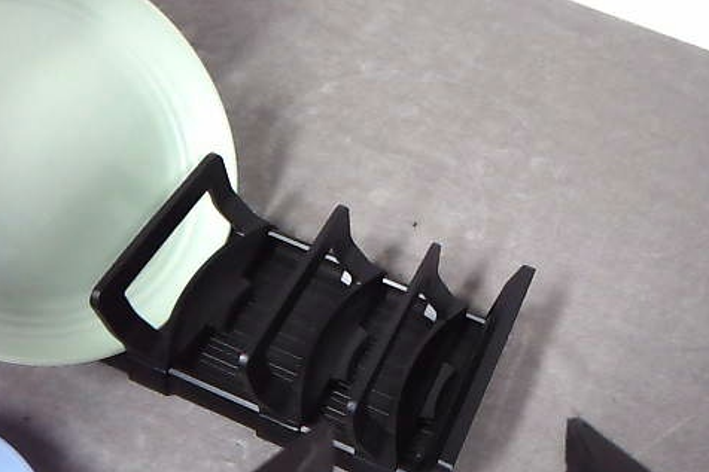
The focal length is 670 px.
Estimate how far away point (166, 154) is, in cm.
39.7
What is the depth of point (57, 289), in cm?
34.6
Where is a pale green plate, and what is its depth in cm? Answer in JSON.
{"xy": [94, 109], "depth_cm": 36.3}
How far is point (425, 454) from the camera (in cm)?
35.1
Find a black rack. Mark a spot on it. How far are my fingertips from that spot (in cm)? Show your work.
Where the fingertips would meet: at (453, 443), depth ≈ 12.3 cm
Black rack: at (262, 362), depth ≈ 32.4 cm
Ahead = object depth − fingertip depth = 32.4 − 12.3 = 20.1 cm
Right of the fingertips ≈ -9.0 cm
Down from the fingertips ≈ 0.9 cm
Total distance = √(ahead² + right² + down²) = √(20.1² + (-9.0)² + 0.9²) = 22.0 cm
